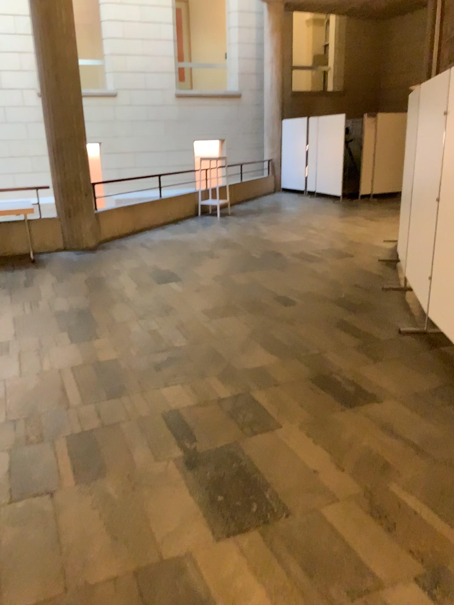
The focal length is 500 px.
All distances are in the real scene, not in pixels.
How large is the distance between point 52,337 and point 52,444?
1609mm

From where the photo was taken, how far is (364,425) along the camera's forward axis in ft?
9.09

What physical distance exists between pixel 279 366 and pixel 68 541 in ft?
6.19

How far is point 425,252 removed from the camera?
4359 mm

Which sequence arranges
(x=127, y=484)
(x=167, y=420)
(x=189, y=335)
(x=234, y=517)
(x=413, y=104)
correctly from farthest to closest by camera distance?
1. (x=413, y=104)
2. (x=189, y=335)
3. (x=167, y=420)
4. (x=127, y=484)
5. (x=234, y=517)

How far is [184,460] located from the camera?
249 centimetres

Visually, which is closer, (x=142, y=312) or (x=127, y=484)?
(x=127, y=484)

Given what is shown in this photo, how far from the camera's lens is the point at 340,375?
3381 mm

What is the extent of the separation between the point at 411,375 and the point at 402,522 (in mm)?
1421

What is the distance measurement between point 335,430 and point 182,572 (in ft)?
3.91

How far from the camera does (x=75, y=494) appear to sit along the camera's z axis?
2.28 metres

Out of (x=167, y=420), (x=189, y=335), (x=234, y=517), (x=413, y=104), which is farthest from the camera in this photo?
(x=413, y=104)

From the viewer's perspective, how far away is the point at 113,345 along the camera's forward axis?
156 inches

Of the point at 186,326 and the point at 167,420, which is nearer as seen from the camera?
the point at 167,420

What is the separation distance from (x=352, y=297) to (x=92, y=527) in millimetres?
3496

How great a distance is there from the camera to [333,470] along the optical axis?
94.5 inches

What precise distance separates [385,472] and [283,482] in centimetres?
49

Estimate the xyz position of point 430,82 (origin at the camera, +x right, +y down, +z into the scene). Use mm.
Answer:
(1684, -1758, 4156)

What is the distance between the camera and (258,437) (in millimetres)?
2686

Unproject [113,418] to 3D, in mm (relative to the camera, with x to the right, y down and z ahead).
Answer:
(-649, 707, 2910)

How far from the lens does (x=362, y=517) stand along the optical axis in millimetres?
2104

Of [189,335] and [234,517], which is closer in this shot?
[234,517]

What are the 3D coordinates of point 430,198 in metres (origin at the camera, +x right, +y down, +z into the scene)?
(1.70, -0.81, 4.19)
